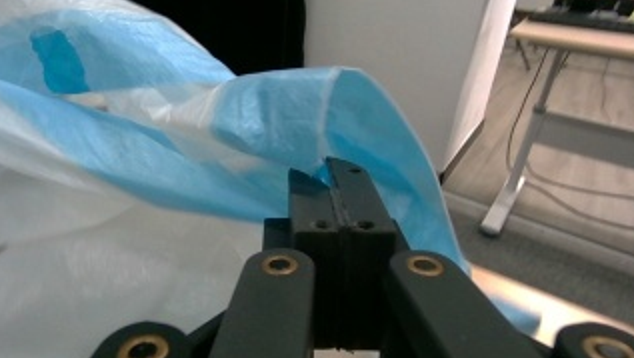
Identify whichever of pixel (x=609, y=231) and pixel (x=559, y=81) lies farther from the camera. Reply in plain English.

That's pixel (x=559, y=81).

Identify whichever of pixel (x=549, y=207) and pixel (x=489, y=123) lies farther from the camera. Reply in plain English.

That's pixel (x=489, y=123).

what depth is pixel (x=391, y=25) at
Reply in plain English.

Approximately 5.8ft.

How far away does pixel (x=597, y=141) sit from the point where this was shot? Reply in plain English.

About 5.5ft.

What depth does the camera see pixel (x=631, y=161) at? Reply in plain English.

5.5ft, roughly.

